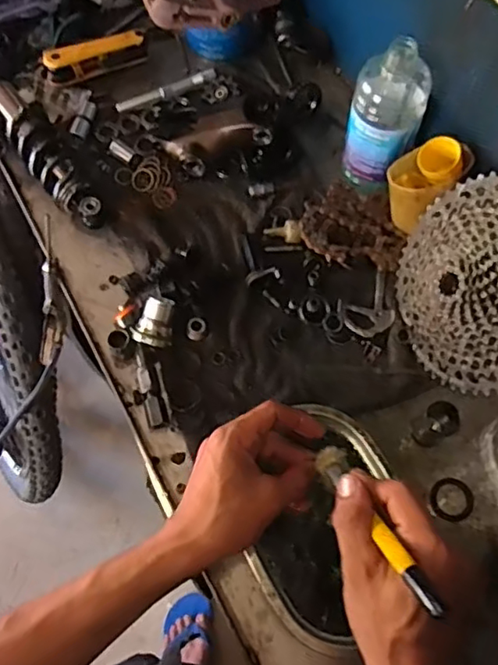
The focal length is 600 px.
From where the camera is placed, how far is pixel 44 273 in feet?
2.060

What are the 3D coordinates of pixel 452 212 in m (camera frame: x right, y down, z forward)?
(0.195, -0.115, 0.584)

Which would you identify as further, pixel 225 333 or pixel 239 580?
pixel 225 333

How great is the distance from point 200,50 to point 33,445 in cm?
64.0

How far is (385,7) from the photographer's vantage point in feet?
2.090

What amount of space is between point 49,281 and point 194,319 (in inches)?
6.48

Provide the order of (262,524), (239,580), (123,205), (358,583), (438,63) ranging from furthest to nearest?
(123,205) > (438,63) > (239,580) > (262,524) > (358,583)

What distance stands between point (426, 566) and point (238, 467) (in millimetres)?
142

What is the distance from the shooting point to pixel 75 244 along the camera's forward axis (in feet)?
2.236

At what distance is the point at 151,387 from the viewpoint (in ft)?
1.956

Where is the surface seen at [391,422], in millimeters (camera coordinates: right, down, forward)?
(146, 92, 613)

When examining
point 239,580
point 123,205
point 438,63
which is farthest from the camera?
point 123,205

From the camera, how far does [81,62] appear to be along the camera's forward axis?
0.738 meters

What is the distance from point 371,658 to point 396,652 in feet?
0.061

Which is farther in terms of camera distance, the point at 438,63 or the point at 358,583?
the point at 438,63

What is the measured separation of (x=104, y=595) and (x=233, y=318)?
12.49 inches

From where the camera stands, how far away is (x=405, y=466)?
0.593 metres

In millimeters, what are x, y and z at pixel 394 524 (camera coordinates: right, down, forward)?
(95, 125, 386)

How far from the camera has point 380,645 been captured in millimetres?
359

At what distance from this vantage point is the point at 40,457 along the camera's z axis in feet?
3.208

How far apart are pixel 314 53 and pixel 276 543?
593 mm

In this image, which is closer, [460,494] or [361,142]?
[460,494]

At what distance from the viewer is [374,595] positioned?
1.206 feet
